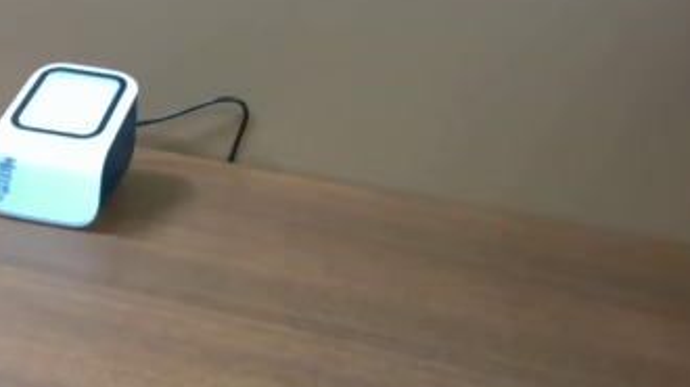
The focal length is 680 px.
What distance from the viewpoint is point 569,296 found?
1.705ft

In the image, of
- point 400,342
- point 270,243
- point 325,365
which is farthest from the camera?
point 270,243

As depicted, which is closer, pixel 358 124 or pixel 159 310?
pixel 159 310

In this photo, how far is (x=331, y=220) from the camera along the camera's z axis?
22.20 inches

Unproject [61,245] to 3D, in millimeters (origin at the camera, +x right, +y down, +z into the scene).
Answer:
(-199, 37, 459)

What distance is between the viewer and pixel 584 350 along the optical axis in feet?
1.50

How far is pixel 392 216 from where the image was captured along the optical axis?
0.59m

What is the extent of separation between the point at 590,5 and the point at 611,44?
0.04 meters

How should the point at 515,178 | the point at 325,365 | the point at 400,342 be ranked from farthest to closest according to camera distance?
the point at 515,178 → the point at 400,342 → the point at 325,365

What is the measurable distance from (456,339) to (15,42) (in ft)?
1.56

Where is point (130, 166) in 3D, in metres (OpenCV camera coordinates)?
(-0.193, -0.024, 0.593)

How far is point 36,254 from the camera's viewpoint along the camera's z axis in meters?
0.45

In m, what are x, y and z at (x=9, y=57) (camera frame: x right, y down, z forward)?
(-0.319, -0.129, 0.615)

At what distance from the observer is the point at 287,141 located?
2.063 ft

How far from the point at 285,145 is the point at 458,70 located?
168mm

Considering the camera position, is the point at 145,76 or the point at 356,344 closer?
the point at 356,344

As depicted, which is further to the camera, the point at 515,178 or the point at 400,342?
the point at 515,178

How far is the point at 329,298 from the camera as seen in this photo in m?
0.46

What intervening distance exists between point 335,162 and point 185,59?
166mm

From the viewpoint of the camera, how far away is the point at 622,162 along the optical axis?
612mm

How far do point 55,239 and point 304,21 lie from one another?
0.27 metres

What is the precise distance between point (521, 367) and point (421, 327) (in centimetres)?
6.5

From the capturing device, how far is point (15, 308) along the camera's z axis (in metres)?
0.39
